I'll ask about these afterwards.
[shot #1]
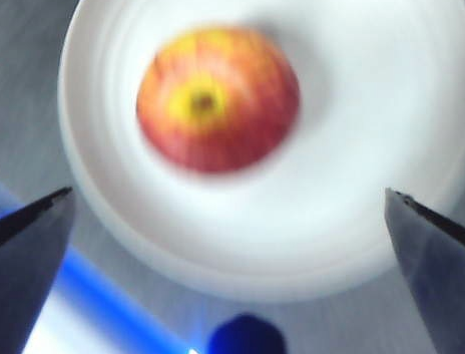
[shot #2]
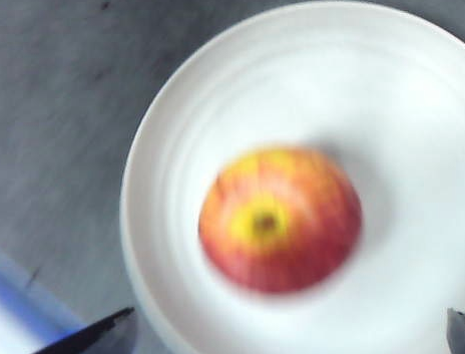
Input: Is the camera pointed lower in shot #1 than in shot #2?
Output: Yes
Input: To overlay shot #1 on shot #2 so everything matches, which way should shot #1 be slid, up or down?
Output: Down
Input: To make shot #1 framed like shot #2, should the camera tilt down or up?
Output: Up
